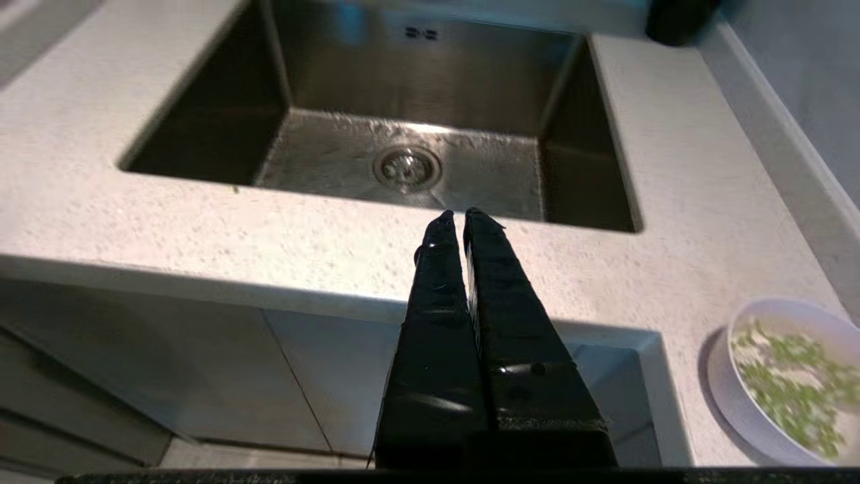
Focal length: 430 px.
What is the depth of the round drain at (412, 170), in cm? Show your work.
Real span ~ 11.0 cm
Edges: (373, 170), (440, 170)
Span in the image = 440 - 373 = 67 px
Distance from the camera = focal length * real span / span in the image = 430 * 11.0 / 67 = 70.6 cm
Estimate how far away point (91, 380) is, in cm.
63.1
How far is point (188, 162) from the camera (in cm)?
49.7
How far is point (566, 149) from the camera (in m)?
0.64
